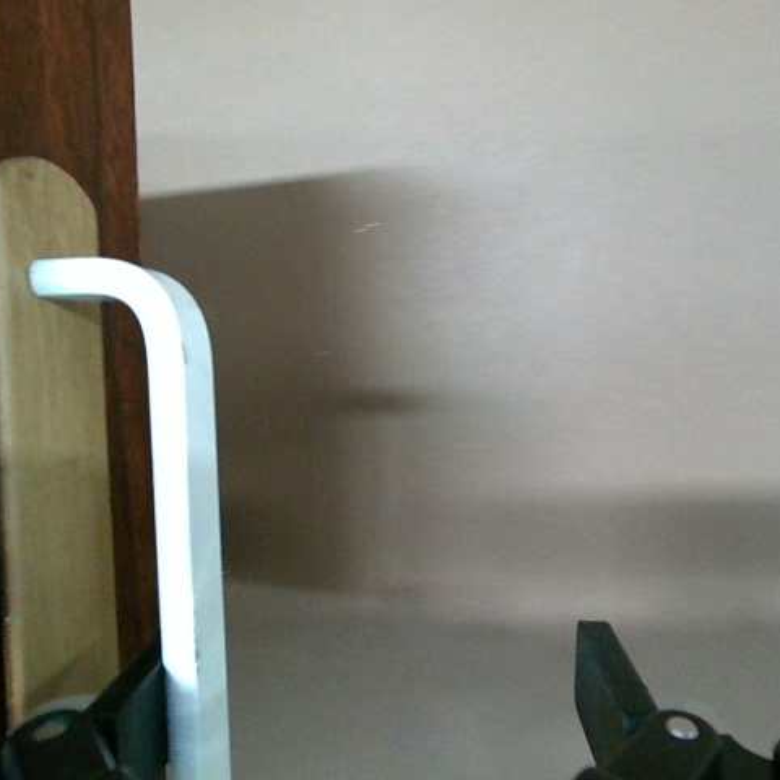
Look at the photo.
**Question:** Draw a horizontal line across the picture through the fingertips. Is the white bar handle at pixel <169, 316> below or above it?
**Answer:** Above.

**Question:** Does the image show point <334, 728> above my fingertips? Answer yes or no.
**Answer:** No.

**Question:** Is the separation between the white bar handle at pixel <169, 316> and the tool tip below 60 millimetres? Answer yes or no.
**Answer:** No.

